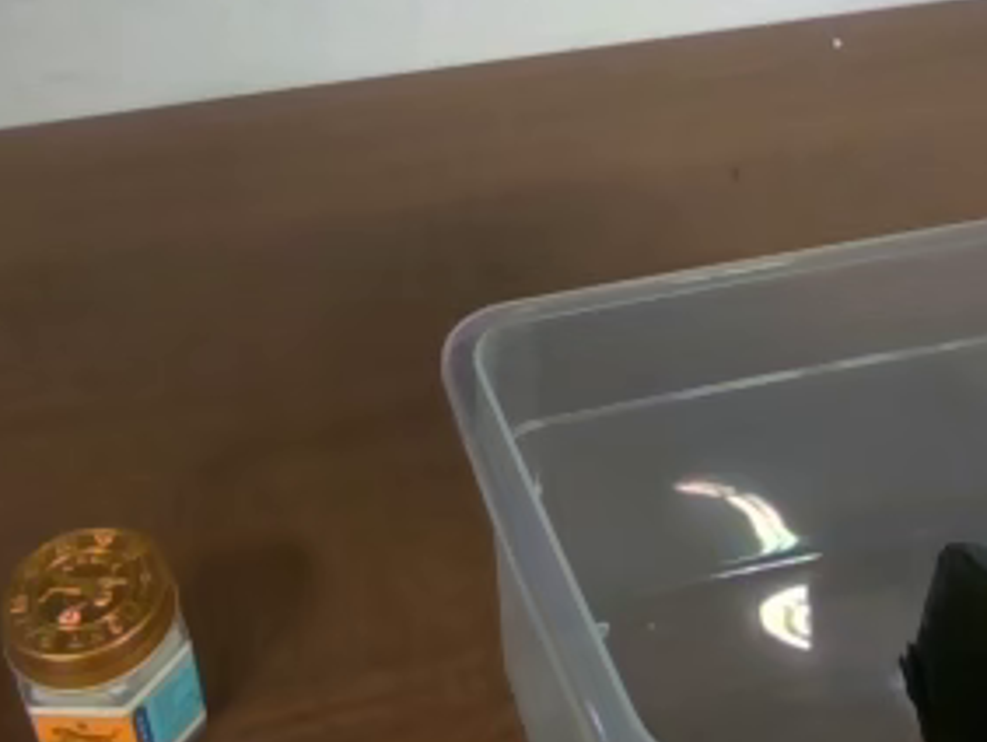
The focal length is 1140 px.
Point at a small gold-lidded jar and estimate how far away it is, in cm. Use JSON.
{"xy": [99, 645], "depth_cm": 24.6}
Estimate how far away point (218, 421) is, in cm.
38.6
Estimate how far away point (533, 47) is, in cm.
64.6
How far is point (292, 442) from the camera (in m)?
0.37
